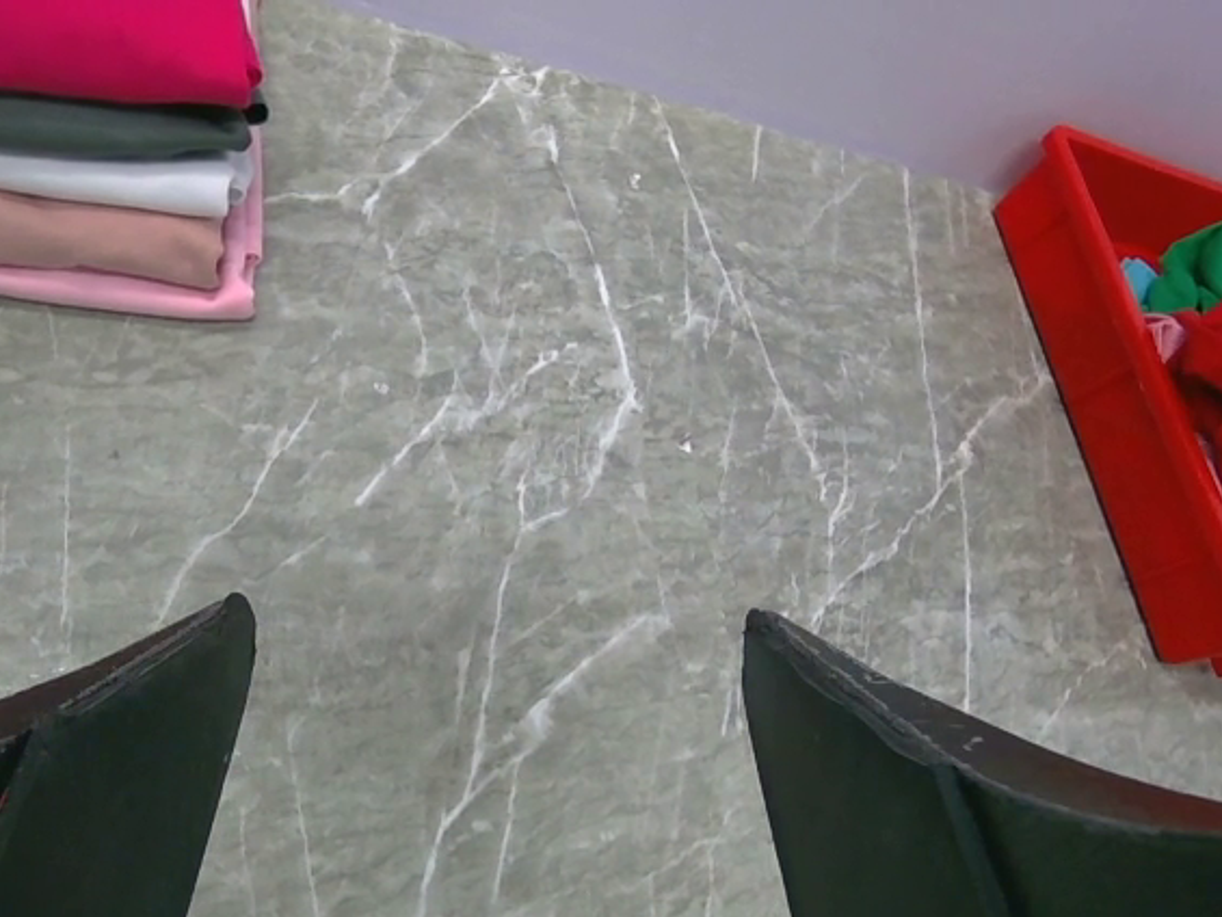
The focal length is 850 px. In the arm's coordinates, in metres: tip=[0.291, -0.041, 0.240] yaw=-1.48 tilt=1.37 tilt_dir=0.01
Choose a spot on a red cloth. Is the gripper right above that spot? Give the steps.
Red cloth: at (130, 52)
Spot straight below the gripper: (304, 804)
Offset right in the picture ≈ -0.112 m
Offset up in the picture ≈ 0.239 m
Picture right, in the arm's axes = (cos(yaw), sin(yaw)) = (cos(-1.48), sin(-1.48)) = (0.091, -0.996)
Picture up, in the arm's axes = (-sin(yaw), cos(yaw)) = (0.996, 0.091)
Move = offset right · picture right + offset up · picture up = -0.112 · (0.091, -0.996) + 0.239 · (0.996, 0.091) = (0.228, 0.133) m
Goal = tip + move = (0.291, -0.041) + (0.228, 0.133) = (0.519, 0.092) m
Length of the move = √(0.228² + 0.133²) = 0.264 m
Lined up (within 0.02 m)? 0.264 ≥ 0.02, so no
